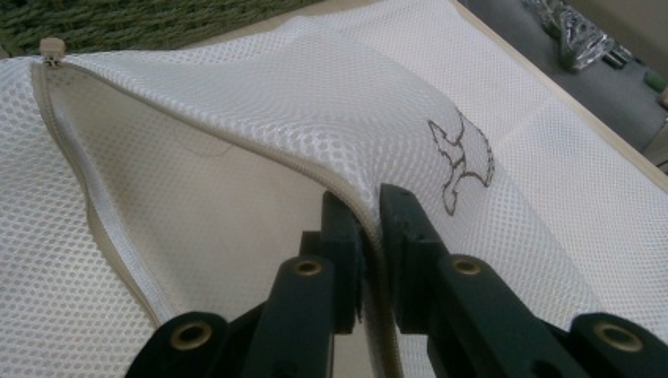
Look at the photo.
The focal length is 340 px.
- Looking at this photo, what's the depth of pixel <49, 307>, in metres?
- approx. 0.170 m
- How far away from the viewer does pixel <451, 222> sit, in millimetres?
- approx. 203 mm
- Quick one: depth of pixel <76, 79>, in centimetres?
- approx. 17.1 cm
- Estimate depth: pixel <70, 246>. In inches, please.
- approx. 7.2 in
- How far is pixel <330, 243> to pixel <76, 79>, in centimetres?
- approx. 17.2 cm
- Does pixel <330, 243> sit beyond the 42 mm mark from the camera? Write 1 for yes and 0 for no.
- 1
